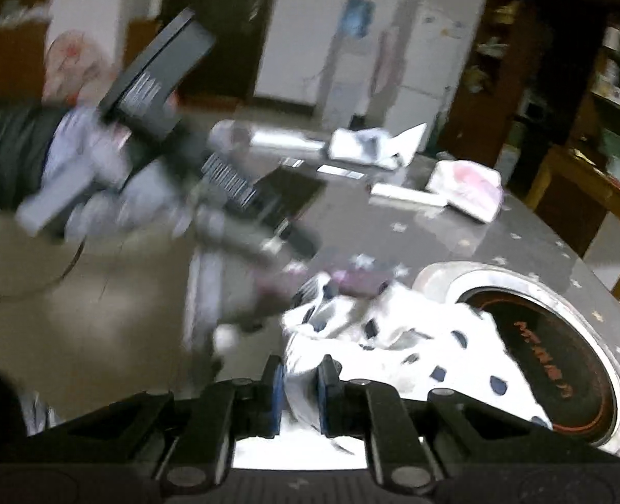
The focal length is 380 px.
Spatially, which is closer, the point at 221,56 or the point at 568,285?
the point at 568,285

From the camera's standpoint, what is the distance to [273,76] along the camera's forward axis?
3389mm

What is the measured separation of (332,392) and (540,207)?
120.80 inches

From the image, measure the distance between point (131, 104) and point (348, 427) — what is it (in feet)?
0.68

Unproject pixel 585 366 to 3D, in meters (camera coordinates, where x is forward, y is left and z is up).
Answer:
(0.354, -0.332, -0.131)

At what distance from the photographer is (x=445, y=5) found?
3.08 m

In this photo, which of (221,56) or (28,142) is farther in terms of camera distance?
(221,56)

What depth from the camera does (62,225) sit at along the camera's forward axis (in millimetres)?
218

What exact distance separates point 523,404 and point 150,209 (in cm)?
30.8

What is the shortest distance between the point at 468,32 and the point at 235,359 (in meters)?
4.18

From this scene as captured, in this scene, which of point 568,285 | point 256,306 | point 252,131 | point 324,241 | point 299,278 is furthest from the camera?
point 252,131

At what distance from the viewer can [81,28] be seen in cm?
194.8

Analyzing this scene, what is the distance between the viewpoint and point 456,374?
24.9 cm

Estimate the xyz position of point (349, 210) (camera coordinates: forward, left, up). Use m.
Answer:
(0.500, -0.052, 0.055)

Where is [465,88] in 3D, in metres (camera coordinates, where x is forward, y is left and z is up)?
(3.522, -1.633, 1.723)

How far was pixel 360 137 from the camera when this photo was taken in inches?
26.31

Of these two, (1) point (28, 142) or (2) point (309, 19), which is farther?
(2) point (309, 19)

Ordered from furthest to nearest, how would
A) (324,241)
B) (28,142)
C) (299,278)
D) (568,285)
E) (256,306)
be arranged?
(568,285), (324,241), (299,278), (256,306), (28,142)

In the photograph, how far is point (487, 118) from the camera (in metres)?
3.33

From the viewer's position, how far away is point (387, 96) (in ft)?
10.67

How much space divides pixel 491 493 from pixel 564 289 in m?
0.58

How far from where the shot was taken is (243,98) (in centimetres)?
346.5

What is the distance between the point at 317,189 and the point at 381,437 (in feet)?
1.54
